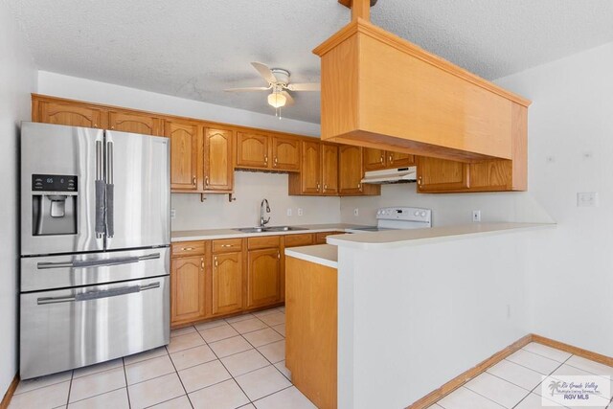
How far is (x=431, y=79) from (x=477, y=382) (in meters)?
2.01

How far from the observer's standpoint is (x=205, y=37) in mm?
2227

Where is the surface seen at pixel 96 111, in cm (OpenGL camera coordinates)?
(-191, 84, -275)

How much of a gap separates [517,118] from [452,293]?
5.46 ft

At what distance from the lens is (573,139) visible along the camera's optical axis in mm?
2480

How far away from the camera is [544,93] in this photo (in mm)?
2641

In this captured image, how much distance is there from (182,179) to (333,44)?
2177 millimetres

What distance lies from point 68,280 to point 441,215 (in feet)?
11.3

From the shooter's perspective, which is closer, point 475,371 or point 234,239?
point 475,371

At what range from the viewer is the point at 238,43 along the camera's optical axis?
231cm

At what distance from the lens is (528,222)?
272 cm

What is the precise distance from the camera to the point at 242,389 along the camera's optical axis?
78.6 inches

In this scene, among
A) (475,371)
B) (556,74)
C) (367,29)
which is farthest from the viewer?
(556,74)

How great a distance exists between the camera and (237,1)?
1.84 m

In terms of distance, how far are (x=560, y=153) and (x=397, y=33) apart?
5.65 ft

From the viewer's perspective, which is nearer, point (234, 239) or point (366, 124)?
point (366, 124)

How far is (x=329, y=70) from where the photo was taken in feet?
5.34

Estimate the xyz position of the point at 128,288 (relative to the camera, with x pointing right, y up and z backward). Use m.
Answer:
(-1.37, -0.65, -2.34)

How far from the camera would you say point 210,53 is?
8.04 feet

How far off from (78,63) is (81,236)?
61.6 inches

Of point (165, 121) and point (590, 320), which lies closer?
point (590, 320)

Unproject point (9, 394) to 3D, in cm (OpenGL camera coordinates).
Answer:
(-182, -116, -186)

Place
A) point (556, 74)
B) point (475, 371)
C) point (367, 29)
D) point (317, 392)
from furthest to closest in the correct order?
point (556, 74), point (475, 371), point (317, 392), point (367, 29)
